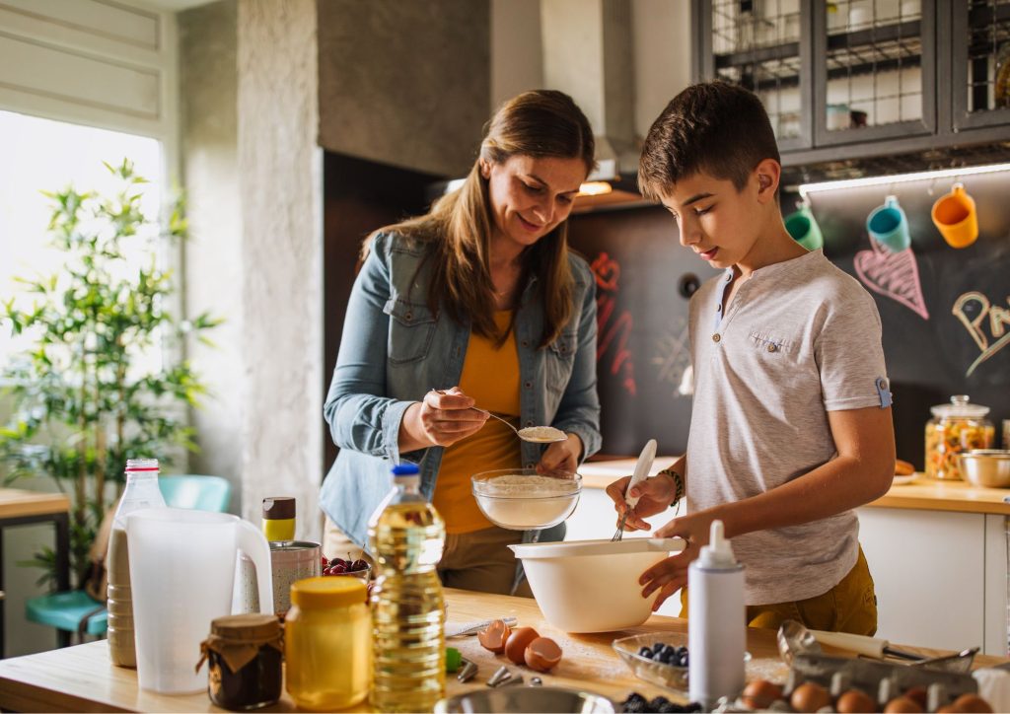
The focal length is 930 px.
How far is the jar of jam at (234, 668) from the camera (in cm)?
99.1
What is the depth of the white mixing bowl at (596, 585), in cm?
122.2
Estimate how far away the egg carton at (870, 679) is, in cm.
89.9
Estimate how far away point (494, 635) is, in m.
1.178
